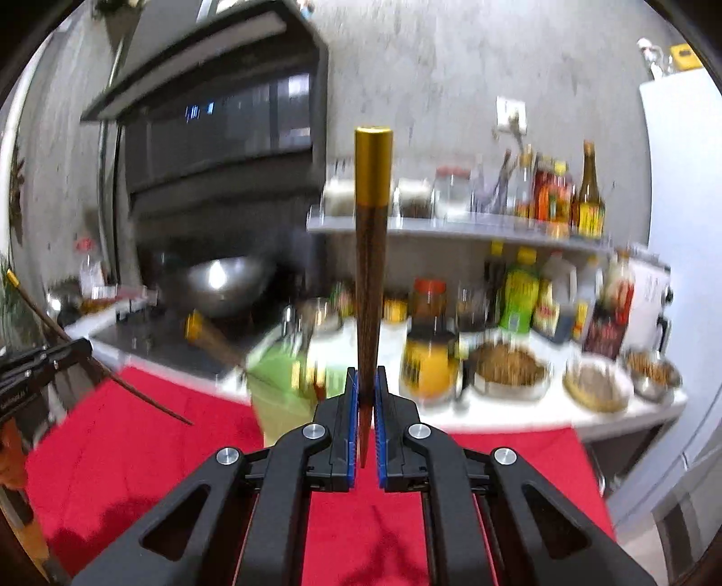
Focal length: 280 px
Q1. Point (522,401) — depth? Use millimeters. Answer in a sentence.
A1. Seen from the camera, point (522,401) lies at a depth of 440 millimetres.

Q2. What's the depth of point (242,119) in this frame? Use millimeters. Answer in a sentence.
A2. The distance from the camera to point (242,119) is 654 millimetres.

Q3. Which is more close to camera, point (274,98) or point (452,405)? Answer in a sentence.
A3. Weighing point (274,98) against point (452,405) for camera distance, the nearer is point (452,405).

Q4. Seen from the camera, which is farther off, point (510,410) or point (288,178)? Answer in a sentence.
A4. Between point (510,410) and point (288,178), the more distant from the lens is point (288,178).

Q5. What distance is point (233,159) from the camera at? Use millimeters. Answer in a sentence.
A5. The z-distance from the camera to point (233,159) is 706 millimetres.

